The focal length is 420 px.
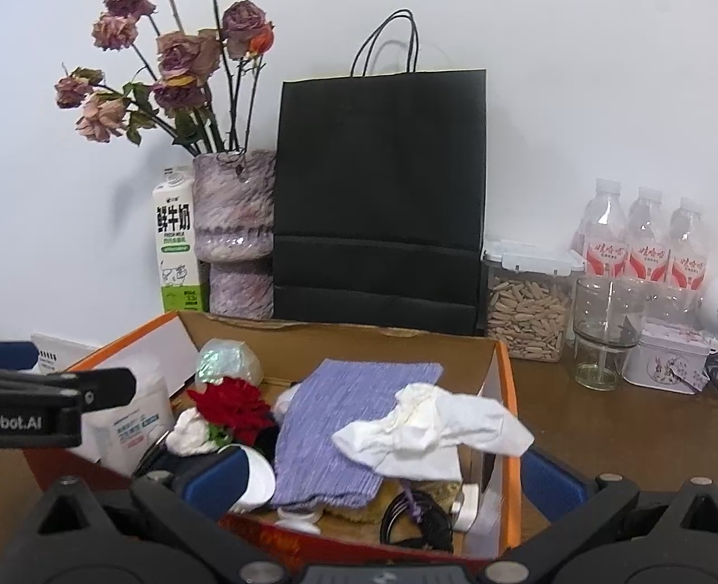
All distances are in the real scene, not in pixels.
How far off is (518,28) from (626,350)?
0.434 meters

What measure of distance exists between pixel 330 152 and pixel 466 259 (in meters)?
0.201

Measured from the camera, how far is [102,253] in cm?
79.8

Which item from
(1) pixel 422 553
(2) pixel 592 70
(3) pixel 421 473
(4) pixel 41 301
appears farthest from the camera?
(4) pixel 41 301

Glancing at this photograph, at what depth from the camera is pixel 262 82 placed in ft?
1.914

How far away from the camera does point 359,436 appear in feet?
0.657

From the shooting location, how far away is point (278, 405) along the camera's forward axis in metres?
0.288

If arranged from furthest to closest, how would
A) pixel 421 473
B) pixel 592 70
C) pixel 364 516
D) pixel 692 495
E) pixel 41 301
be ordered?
1. pixel 41 301
2. pixel 592 70
3. pixel 364 516
4. pixel 421 473
5. pixel 692 495

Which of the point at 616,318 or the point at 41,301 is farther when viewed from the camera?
the point at 41,301

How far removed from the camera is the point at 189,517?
6.6 centimetres

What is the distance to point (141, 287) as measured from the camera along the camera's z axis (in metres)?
0.776

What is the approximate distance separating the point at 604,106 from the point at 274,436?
1.786ft

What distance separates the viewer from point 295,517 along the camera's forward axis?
0.685ft

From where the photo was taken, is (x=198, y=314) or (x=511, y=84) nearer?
(x=198, y=314)

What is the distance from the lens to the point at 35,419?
0.113 metres

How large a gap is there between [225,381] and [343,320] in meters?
0.254

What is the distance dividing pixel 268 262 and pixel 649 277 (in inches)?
19.94

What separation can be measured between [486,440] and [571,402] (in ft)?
0.757

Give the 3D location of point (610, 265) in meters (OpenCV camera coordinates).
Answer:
(0.299, -0.041, 0.437)

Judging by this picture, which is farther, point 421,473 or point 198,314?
point 198,314

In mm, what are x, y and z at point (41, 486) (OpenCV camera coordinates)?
(-245, 133, 221)

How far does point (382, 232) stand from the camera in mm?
474

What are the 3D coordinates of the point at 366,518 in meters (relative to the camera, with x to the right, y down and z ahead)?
(0.003, 0.131, 0.217)
